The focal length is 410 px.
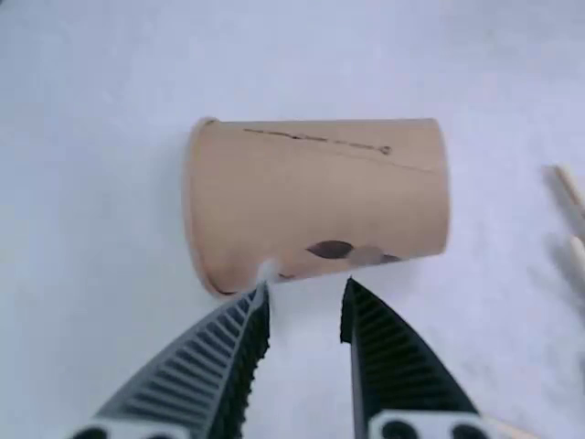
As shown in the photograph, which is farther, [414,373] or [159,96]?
[159,96]

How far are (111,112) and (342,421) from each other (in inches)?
6.94

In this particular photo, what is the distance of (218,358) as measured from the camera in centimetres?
10.1

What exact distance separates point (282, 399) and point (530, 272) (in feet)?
0.389

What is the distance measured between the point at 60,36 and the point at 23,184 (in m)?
0.076

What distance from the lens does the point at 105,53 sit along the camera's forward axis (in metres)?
0.192

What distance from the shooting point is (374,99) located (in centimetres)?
16.4

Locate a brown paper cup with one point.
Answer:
(315, 206)

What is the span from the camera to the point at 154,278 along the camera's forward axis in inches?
7.82

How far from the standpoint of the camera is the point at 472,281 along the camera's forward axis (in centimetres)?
16.6

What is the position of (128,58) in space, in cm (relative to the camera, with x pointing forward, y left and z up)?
(18.9, 7.0, 7.1)

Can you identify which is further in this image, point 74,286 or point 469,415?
point 74,286

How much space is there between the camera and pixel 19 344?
0.733 feet

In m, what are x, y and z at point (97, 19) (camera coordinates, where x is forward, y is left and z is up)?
(0.191, 0.085, 0.089)

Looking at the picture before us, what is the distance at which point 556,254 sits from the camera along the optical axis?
0.516 ft

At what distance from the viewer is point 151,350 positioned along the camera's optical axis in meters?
0.204

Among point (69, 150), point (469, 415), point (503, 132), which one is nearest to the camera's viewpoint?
point (469, 415)

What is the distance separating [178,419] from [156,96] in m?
0.145
